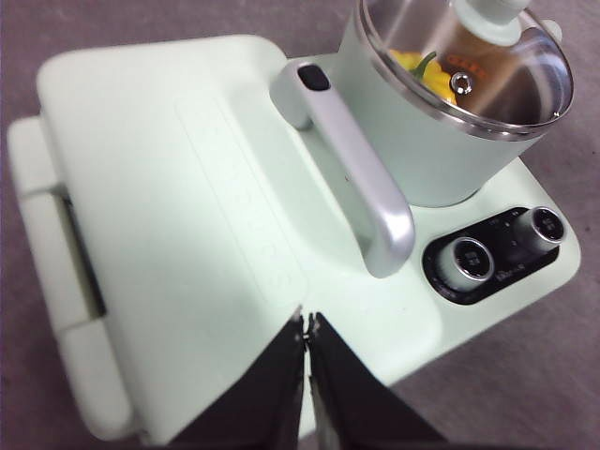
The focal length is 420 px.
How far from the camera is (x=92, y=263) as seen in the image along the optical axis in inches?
8.52

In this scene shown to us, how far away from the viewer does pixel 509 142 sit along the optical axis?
0.261 metres

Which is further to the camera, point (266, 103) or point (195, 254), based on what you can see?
point (266, 103)

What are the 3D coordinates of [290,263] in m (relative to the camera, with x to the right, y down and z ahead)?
(-0.009, 0.021, 0.234)

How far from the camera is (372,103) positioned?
0.273 meters

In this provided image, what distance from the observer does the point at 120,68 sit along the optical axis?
26.6 centimetres

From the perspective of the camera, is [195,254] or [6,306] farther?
[6,306]

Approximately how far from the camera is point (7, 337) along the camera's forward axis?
25.9 cm

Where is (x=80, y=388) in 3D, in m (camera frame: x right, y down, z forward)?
(-0.101, 0.073, 0.190)

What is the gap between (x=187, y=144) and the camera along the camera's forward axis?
0.253m

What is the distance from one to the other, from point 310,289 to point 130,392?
0.098 meters

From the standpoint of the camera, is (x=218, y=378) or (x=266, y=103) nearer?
(x=218, y=378)

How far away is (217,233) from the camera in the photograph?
0.757 feet

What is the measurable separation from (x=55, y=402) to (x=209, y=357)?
121 mm

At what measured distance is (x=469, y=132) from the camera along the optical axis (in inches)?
9.96

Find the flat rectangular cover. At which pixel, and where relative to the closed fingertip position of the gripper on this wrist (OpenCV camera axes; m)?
[187, 225], offset (-0.065, -0.030, 0.105)

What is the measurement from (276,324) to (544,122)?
21.7 cm

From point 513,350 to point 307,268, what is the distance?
221 mm
